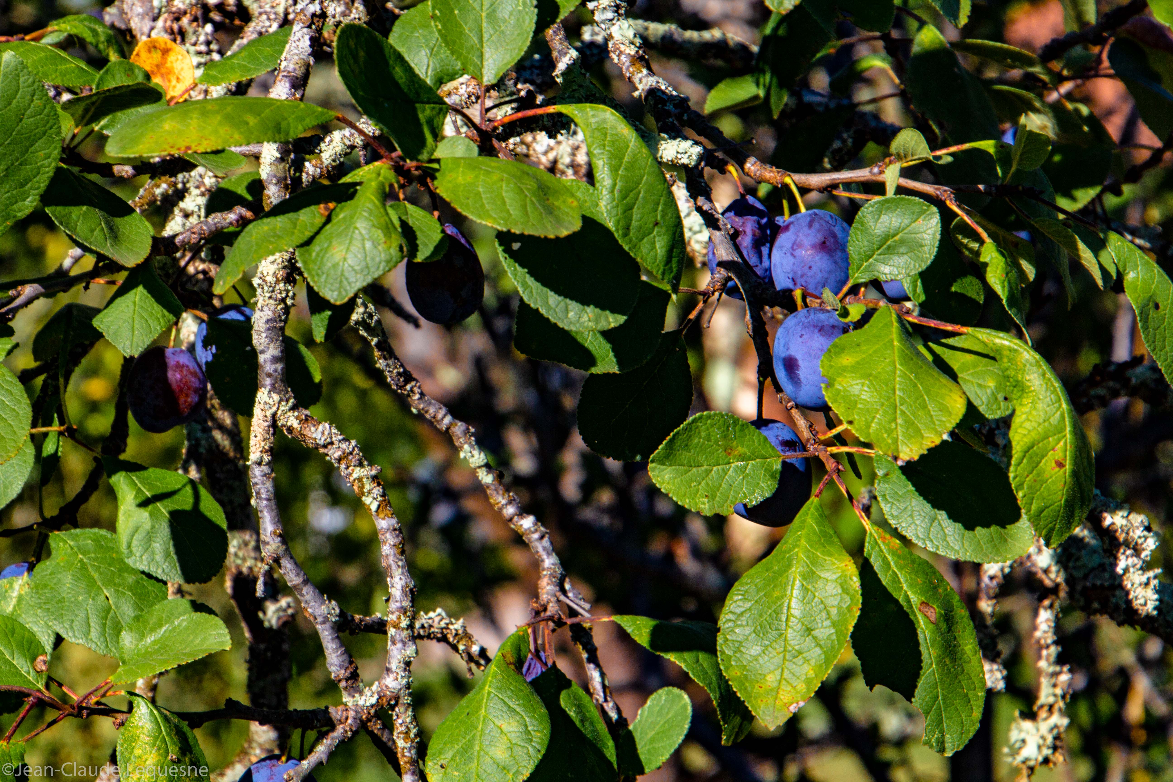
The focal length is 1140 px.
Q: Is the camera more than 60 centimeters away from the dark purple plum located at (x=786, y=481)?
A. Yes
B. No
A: B. No
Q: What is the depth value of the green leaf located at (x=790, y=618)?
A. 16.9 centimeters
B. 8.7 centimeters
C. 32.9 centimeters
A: C. 32.9 centimeters
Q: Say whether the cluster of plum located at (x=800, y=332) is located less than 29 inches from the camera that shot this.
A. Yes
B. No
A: A. Yes
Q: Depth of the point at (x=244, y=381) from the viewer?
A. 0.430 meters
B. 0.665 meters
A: A. 0.430 meters
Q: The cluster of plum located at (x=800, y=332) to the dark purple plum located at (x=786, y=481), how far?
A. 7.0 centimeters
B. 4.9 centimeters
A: B. 4.9 centimeters
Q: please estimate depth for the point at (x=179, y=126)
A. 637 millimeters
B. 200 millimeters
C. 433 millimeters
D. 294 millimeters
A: D. 294 millimeters
